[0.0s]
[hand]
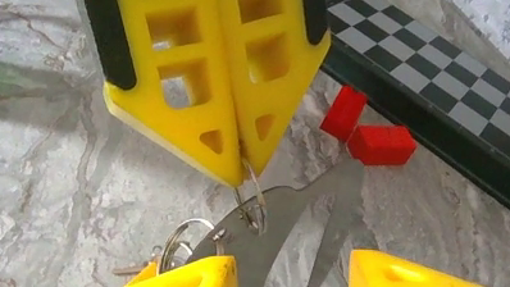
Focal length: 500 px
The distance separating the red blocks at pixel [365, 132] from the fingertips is 411 millimeters.
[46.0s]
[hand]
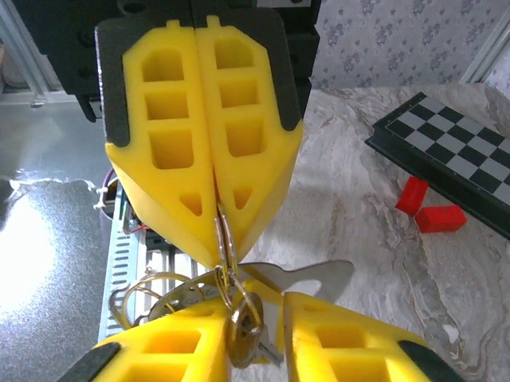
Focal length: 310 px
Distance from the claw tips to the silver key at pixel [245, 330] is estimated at 14 millimeters.
